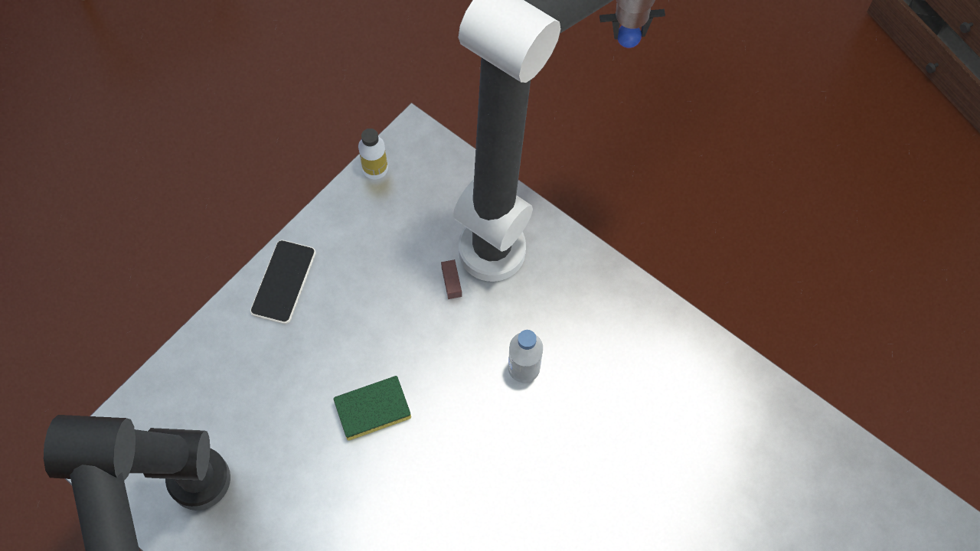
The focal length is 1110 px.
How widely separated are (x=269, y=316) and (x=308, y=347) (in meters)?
0.092

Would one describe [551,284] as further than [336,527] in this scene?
Yes

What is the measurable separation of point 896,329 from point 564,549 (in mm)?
1287

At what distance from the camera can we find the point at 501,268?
195.5cm

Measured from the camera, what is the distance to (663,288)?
197.9cm

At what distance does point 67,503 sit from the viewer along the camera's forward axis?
2.488m

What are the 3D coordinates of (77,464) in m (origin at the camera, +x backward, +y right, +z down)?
(-1.289, -0.480, 0.220)

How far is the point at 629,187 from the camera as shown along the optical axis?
111.90 inches

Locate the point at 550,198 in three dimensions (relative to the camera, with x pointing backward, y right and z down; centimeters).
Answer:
(-282.7, 15.6, -19.7)

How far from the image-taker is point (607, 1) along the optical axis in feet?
5.222

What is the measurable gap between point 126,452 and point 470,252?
796 millimetres

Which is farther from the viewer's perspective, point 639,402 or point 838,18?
point 838,18

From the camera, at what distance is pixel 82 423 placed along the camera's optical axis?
130.4 centimetres

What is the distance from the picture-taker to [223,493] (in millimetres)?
1802

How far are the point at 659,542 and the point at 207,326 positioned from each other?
2.812 feet

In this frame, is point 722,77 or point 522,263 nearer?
point 522,263

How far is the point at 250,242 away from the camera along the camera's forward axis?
2767mm
